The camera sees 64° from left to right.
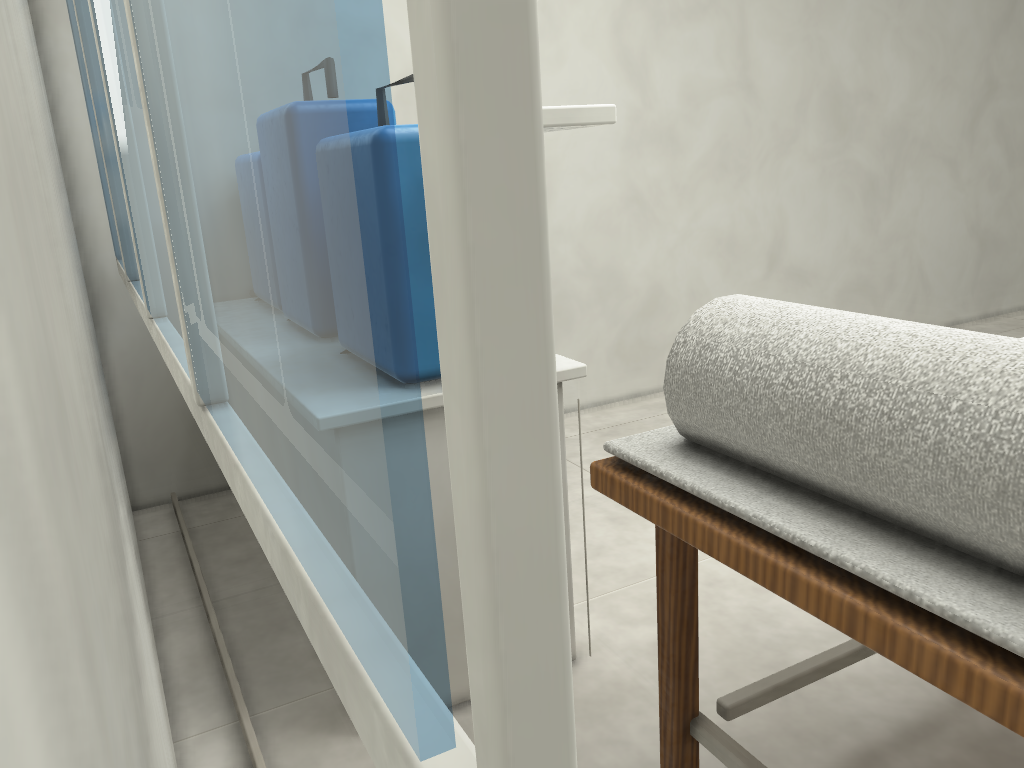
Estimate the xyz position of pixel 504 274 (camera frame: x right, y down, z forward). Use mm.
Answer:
(-2, -28, 213)

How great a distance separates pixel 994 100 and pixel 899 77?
85.8 cm

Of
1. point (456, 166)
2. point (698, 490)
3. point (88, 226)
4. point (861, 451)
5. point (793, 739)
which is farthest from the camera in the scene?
point (88, 226)

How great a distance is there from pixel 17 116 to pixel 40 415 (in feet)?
1.252

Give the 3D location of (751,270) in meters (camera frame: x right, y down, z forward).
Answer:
(1.253, -0.594, 4.281)

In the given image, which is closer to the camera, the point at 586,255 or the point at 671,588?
the point at 671,588

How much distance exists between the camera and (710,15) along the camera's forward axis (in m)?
3.839

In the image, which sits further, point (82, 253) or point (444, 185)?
point (82, 253)

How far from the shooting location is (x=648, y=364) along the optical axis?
4095 millimetres

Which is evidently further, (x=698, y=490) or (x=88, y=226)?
(x=88, y=226)

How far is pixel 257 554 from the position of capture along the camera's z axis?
2680mm

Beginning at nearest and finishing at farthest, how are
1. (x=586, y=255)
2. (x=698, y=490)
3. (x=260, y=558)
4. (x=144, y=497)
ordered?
1. (x=698, y=490)
2. (x=260, y=558)
3. (x=144, y=497)
4. (x=586, y=255)

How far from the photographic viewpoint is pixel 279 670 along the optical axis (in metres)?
2.044

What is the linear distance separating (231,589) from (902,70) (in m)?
4.298

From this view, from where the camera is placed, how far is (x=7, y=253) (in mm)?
312

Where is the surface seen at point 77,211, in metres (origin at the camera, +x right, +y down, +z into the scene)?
(-1.494, -0.593, 2.814)

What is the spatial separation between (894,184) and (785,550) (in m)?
4.275

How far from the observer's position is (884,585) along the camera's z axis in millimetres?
878

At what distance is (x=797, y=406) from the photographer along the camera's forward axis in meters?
1.047

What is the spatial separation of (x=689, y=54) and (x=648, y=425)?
1.749 meters

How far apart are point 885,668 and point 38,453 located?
6.613ft

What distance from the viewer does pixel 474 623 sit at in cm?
24.0

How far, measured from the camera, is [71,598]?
0.291m
